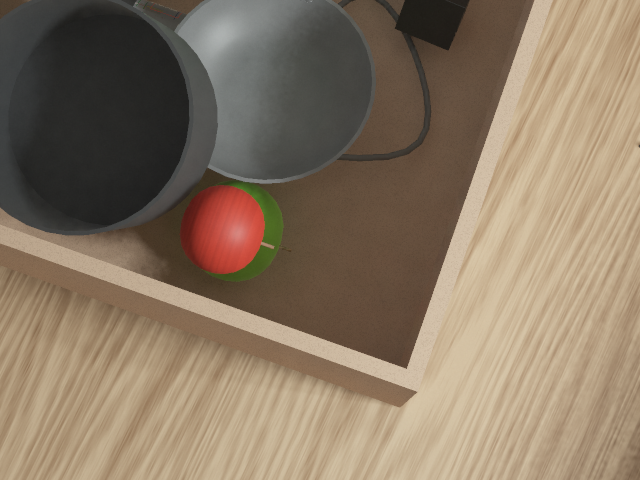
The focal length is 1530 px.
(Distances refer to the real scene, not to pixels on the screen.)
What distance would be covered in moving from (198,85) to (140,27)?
0.095 m

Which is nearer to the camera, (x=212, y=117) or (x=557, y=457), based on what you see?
(x=212, y=117)

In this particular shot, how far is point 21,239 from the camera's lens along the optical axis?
40.35 inches

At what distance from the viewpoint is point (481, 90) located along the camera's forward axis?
1.264 meters

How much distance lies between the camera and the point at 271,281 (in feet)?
4.066

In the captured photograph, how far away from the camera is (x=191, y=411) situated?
1226 millimetres

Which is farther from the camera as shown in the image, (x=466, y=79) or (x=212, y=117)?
(x=466, y=79)

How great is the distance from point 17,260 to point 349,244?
0.898 feet

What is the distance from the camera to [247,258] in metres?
1.119

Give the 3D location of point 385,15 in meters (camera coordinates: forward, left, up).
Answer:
(1.274, -0.054, 0.186)

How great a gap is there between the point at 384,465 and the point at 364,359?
23.1cm

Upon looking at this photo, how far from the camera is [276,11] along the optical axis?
121.3 cm

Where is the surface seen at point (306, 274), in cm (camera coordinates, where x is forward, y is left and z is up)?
(124.0, 1.1, -2.8)

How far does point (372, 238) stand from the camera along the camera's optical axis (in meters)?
1.245

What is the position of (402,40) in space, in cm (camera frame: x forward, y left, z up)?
(127.1, -6.8, 16.5)

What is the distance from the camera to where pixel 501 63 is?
1.268m

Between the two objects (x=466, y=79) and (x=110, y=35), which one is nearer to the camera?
(x=110, y=35)

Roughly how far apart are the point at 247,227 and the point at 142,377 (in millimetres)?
193

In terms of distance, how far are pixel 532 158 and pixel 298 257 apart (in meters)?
0.209

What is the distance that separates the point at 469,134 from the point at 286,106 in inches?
6.27

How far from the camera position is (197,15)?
3.921 feet
